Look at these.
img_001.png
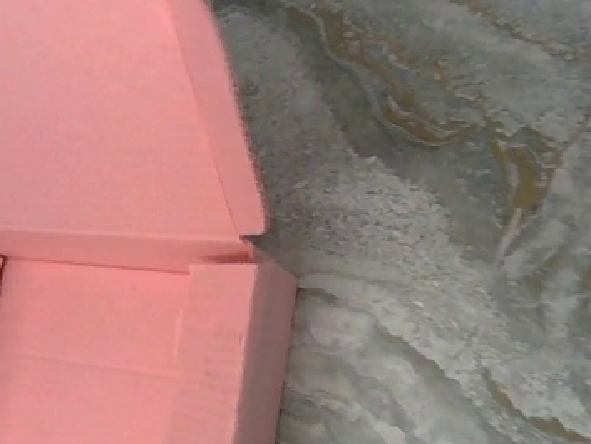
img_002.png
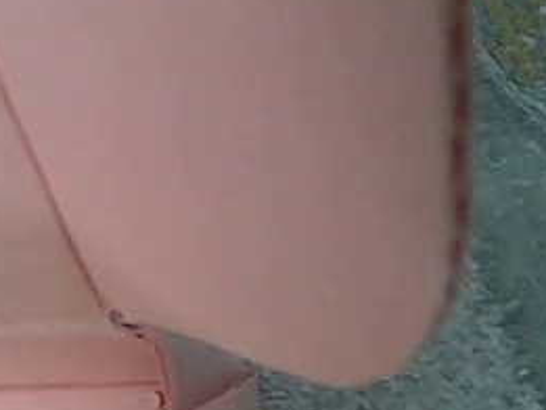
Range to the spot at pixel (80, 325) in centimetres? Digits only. 10.1
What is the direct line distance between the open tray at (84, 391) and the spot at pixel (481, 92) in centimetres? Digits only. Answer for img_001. 19.8
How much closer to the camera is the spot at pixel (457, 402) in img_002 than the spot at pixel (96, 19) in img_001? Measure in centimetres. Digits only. 9.0
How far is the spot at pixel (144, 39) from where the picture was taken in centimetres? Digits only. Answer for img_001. 19.0
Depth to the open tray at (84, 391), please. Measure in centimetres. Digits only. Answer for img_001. 27.4
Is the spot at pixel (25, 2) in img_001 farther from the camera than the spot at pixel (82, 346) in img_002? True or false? True.
